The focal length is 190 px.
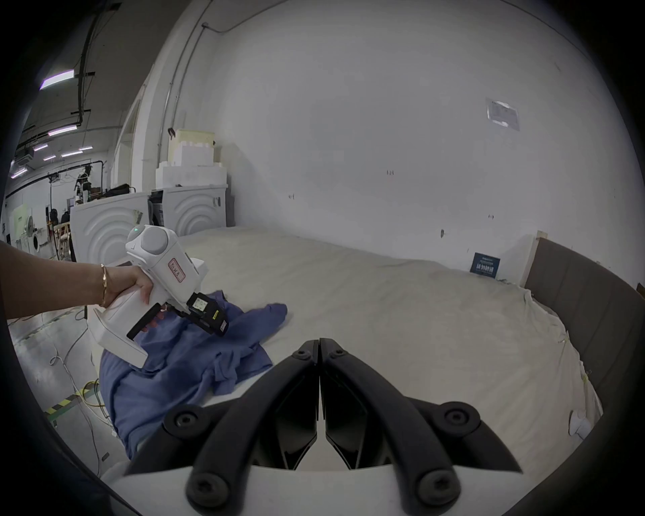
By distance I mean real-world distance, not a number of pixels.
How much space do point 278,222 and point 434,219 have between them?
3.396 feet

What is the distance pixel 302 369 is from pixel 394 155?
111.5cm

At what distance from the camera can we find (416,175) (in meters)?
0.89

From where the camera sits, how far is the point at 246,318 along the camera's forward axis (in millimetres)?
365

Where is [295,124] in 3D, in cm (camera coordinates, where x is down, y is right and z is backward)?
(-92.2, -18.8, -110.1)

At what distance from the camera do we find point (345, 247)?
3.534 feet

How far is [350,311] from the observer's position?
49.4 centimetres

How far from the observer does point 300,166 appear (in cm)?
117.7

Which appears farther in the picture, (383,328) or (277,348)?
(383,328)

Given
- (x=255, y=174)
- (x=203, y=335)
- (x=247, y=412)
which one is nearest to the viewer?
(x=247, y=412)

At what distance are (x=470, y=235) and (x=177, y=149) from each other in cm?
196.7

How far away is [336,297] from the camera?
55.8 cm

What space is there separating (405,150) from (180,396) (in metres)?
1.26

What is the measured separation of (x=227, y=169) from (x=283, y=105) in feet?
2.50

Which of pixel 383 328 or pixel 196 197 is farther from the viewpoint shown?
pixel 196 197

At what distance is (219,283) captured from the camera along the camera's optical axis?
56.9cm

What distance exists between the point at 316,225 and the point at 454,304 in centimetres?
93.3

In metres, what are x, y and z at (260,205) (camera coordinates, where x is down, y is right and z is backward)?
(-0.416, -0.490, -1.409)

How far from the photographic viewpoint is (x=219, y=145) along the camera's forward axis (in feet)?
4.81

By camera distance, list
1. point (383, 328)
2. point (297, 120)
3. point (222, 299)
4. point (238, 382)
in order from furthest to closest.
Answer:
point (297, 120) > point (222, 299) > point (383, 328) > point (238, 382)

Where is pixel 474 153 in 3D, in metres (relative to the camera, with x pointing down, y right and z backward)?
(-0.561, 0.808, -0.696)

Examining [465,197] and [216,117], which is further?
[216,117]

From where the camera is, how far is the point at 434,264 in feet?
2.95
